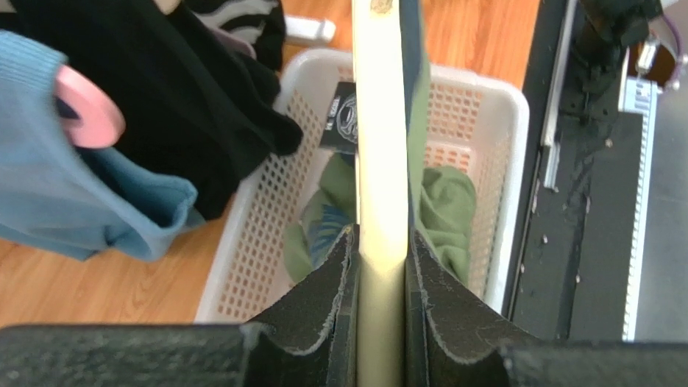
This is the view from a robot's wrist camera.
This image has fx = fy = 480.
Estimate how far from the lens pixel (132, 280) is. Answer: 22.9 in
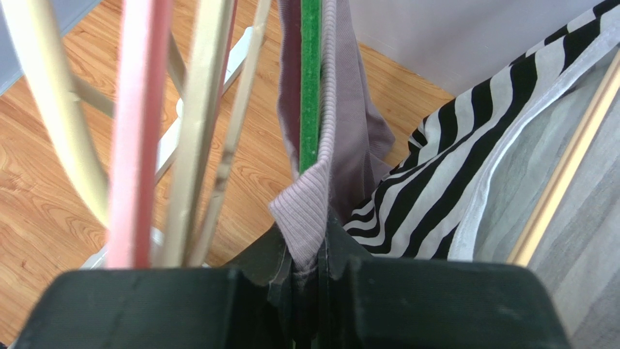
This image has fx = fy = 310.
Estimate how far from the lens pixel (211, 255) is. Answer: 18.5 in
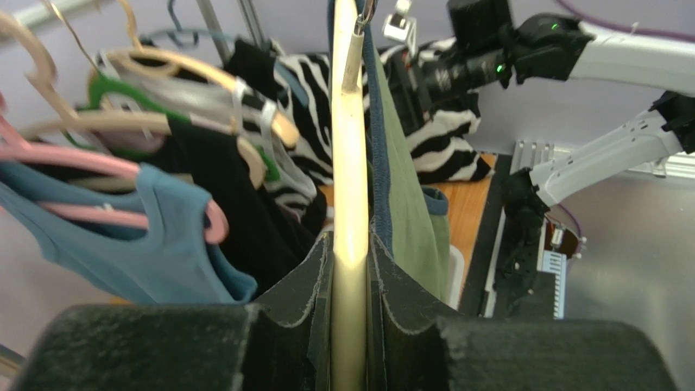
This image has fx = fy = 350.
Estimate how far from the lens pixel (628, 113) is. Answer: 31.2 in
